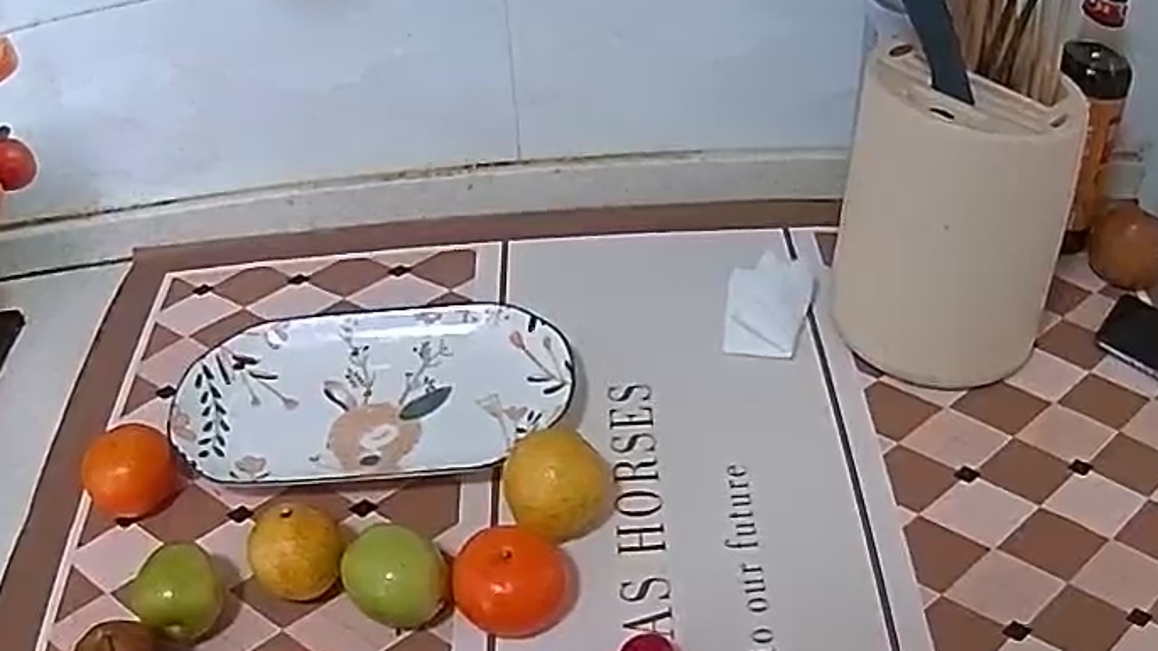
(1) So between the oval patterned plate at x=345, y=397 and the yellow fruit at x=561, y=488, which one is the smaller item in reality?
Solution: the yellow fruit
(2) in this photo, which way does the checkered cloth at x=1113, y=609 have to slide to end up at the oval patterned plate at x=345, y=397: right or left?
Solution: left
(3) left or right: which way does the oval patterned plate at x=345, y=397 go to reach the yellow fruit at x=561, y=488?
Solution: right
(4) As the camera sees it, how much left or right, up or down, and forward or back does the cream utensil holder at x=954, y=191 need to travel to get to the oval patterned plate at x=345, y=397? A rough figure will do.
Solution: 15 in to the left, 5 in down and 5 in forward
